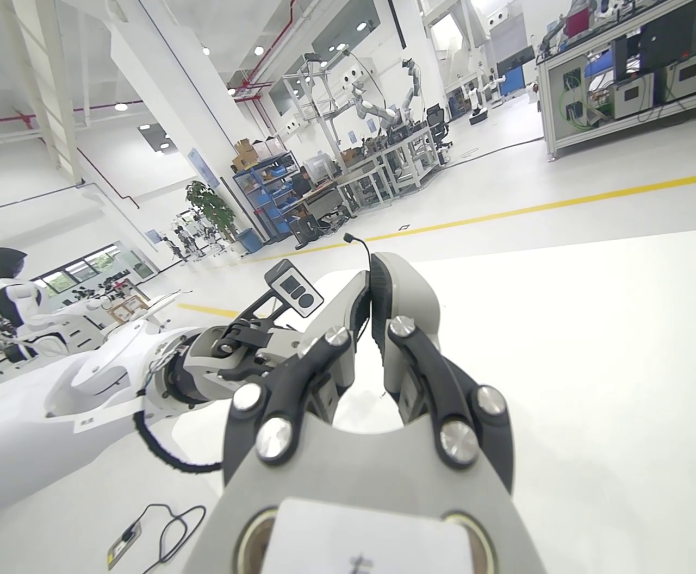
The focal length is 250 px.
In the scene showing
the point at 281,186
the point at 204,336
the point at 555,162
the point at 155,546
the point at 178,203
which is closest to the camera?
the point at 204,336

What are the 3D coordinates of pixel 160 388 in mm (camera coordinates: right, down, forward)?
(-168, 97, 195)

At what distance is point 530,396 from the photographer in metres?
0.288

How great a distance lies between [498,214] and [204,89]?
484.4 centimetres

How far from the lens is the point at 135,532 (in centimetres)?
119.9

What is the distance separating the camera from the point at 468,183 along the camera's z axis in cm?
324.3

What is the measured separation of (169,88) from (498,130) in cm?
547.8

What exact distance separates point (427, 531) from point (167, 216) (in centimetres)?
769.8

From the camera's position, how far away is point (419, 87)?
390.4cm

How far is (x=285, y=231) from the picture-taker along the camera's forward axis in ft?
15.788

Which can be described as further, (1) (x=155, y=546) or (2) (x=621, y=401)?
(1) (x=155, y=546)

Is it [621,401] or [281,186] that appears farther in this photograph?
[281,186]

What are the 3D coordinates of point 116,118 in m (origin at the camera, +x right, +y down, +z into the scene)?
(-5.567, -3.300, 5.332)

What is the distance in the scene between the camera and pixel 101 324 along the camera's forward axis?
2195 millimetres

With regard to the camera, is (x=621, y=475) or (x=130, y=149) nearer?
(x=621, y=475)

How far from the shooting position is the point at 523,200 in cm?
222.4

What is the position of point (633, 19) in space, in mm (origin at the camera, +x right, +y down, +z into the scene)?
(2213, -2086, 1995)

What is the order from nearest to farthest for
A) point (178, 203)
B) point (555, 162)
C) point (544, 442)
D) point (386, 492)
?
point (386, 492)
point (544, 442)
point (555, 162)
point (178, 203)

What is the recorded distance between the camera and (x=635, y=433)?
22.6 centimetres

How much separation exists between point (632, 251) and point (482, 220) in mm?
1977

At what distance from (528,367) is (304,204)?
4031 mm

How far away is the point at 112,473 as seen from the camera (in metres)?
1.647

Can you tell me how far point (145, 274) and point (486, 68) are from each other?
8952 millimetres
